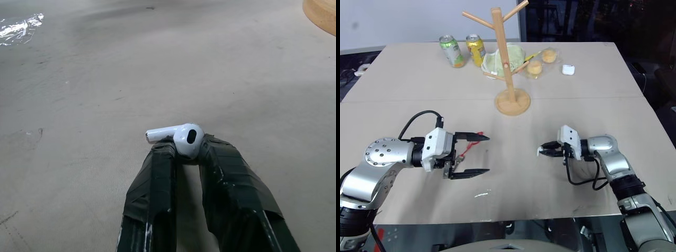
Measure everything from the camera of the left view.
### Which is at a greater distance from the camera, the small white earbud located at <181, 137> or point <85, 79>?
point <85, 79>

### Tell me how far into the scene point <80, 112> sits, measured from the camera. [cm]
13 cm

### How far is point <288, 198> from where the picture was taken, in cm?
9 cm

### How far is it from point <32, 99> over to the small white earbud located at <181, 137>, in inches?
4 in

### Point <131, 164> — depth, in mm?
105 mm

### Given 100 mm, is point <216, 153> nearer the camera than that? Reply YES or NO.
YES

